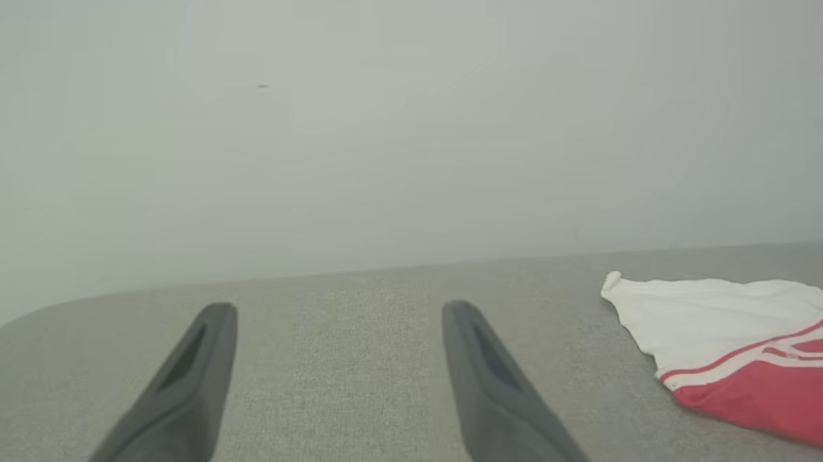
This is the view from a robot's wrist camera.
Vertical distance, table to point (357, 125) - 92 mm
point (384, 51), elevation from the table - 170 mm
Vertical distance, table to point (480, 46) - 163 mm
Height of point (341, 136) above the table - 82 mm
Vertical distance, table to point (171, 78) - 174 mm
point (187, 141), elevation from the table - 99 mm
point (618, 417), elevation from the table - 0 mm
